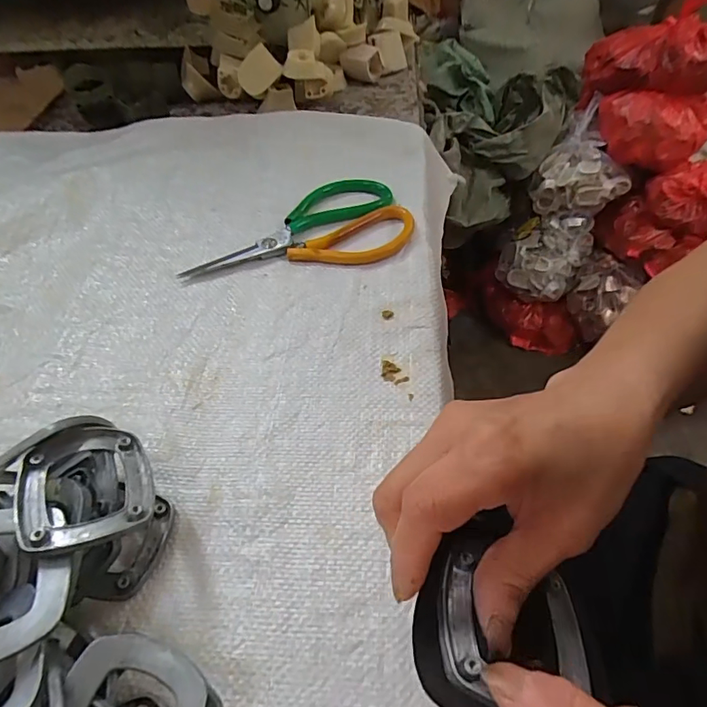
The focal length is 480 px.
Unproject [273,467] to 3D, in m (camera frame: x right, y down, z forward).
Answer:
(-0.047, 0.067, 0.282)

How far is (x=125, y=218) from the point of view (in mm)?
439

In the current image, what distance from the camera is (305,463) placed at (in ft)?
0.932

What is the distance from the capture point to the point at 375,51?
55.2cm

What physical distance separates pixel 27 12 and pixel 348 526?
0.783m

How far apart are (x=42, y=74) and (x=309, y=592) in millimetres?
713

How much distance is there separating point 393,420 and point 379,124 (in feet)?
1.154

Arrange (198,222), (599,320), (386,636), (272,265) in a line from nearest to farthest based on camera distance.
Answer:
(386,636) → (272,265) → (198,222) → (599,320)

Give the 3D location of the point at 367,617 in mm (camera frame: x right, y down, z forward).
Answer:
(7, 126, 232)

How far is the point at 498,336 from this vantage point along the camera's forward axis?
1.235 m

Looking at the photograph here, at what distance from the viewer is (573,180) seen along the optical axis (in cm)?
103.3

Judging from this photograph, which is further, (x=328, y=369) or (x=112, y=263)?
(x=112, y=263)

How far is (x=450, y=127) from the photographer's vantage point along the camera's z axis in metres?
1.017

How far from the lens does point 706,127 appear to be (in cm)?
99.1

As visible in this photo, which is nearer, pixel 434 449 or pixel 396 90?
pixel 434 449

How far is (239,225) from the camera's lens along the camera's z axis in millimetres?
424

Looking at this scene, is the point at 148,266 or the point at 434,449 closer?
the point at 434,449

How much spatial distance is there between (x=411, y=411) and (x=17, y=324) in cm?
30.5

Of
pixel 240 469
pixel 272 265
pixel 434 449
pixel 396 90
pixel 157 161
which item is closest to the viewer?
pixel 434 449

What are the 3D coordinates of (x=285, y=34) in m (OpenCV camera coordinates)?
(-0.079, -0.372, 0.553)

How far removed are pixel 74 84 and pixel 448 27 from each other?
4.428 ft

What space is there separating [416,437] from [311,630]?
0.118 meters

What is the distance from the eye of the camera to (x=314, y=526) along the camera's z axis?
26.1 cm
